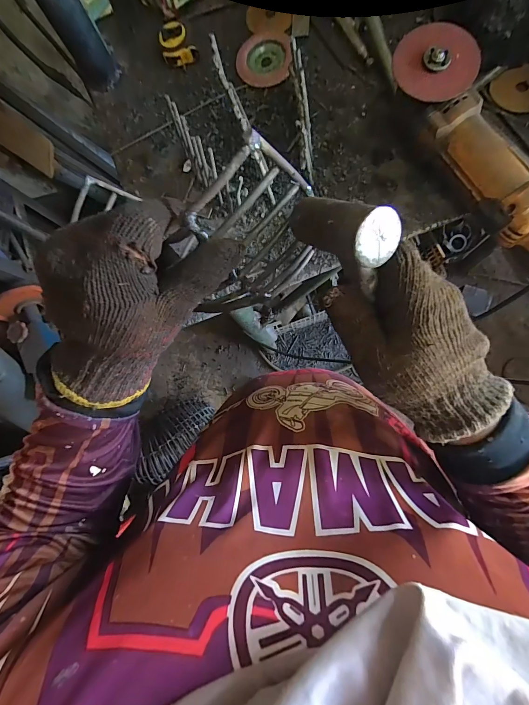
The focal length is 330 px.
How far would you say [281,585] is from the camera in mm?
180

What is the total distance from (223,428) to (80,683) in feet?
0.623

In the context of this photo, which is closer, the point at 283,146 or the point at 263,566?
the point at 263,566

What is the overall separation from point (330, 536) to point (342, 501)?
3.2cm

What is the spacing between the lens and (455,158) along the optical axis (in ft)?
1.277

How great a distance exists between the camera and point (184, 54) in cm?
49.6

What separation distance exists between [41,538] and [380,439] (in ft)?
0.929

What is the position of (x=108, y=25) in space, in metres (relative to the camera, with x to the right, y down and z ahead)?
(-0.252, -0.528, 0.533)

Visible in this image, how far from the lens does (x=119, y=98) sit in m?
0.520

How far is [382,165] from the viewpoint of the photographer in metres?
0.455

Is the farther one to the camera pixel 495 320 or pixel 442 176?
pixel 495 320

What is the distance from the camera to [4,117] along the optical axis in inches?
33.14

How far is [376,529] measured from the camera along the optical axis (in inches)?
8.24

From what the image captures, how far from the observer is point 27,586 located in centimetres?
21.5

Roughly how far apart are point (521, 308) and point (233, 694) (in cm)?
146.9

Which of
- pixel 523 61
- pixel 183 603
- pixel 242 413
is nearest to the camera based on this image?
pixel 183 603

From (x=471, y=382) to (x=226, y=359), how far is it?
1.193 m

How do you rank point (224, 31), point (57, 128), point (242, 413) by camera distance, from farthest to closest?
point (57, 128), point (224, 31), point (242, 413)

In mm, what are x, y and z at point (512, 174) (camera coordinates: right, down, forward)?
(277, -199, 370)

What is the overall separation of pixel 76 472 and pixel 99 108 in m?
0.570

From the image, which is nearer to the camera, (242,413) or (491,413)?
(491,413)

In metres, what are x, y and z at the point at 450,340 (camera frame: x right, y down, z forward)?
(0.117, -0.007, 0.207)

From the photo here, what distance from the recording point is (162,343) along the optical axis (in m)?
0.225
